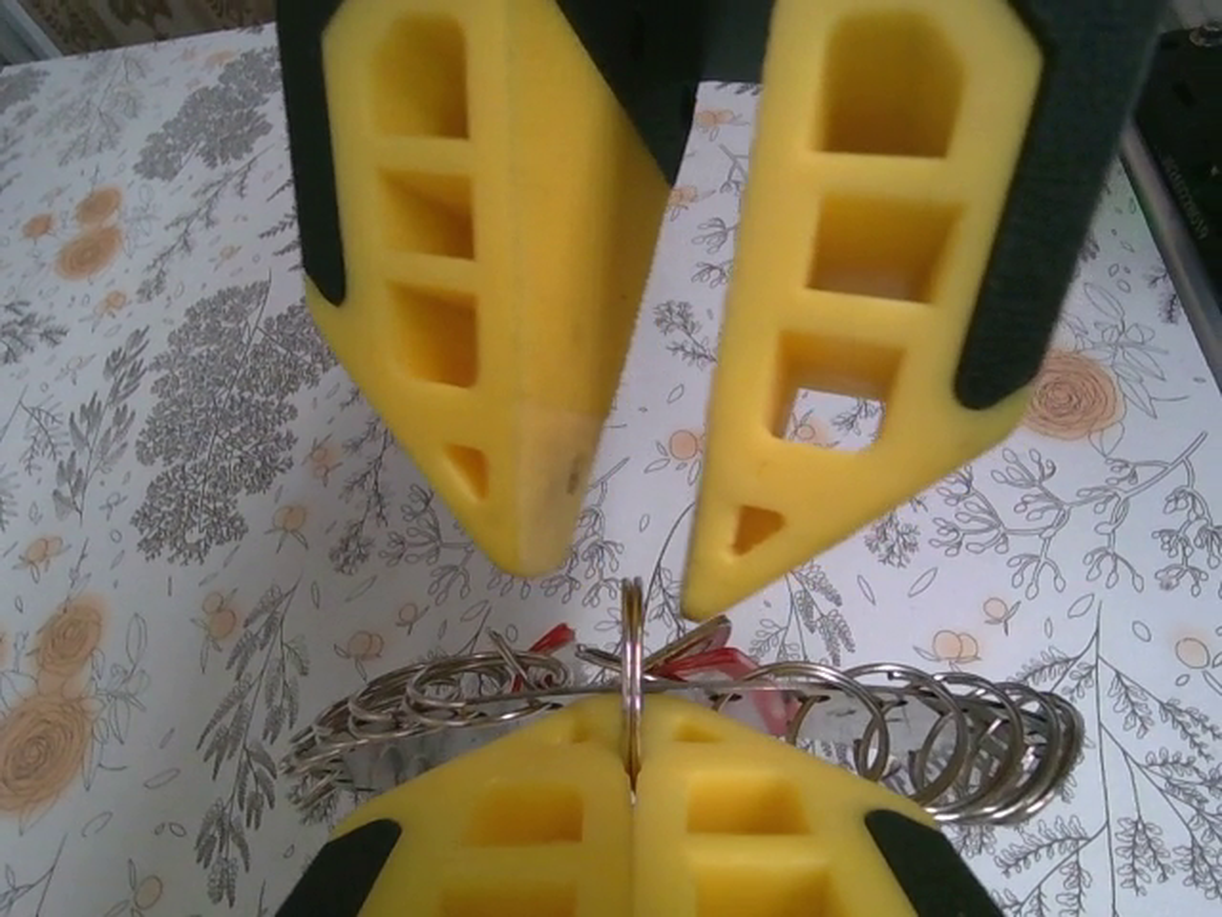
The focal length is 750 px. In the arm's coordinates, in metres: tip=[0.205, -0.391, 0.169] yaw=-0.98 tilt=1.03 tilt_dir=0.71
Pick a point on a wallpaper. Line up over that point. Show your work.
Wallpaper: pixel (226, 549)
Going straight down, the gripper lands at: (727, 844)
Gap right in the picture ≈ -0.194 m
Gap up in the picture ≈ 0.111 m
Picture right, in the arm's axes = (cos(yaw), sin(yaw)) = (cos(-0.98), sin(-0.98)) = (0.557, -0.830)
Picture up, in the arm's axes = (-sin(yaw), cos(yaw)) = (0.830, 0.557)
Move = gap right × picture right + gap up × picture up = -0.194 × (0.557, -0.830) + 0.111 × (0.830, 0.557) = (-0.016, 0.223) m
Goal = tip + move = (0.205, -0.391) + (-0.016, 0.223) = (0.189, -0.168) m
Length of the move = √((-0.016)² + 0.223²) = 0.224 m
Lined up before the move (within 0.02 m)? 0.224 ≥ 0.02, so no
